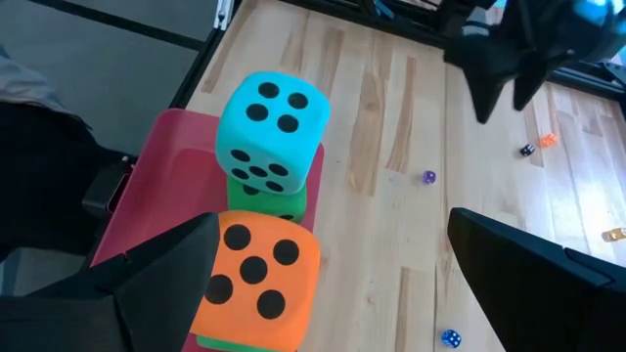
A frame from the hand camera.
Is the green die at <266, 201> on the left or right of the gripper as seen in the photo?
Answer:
left
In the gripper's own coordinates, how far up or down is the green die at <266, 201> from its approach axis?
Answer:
down: 7.5 cm
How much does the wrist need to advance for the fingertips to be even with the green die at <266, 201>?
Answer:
17.9 cm
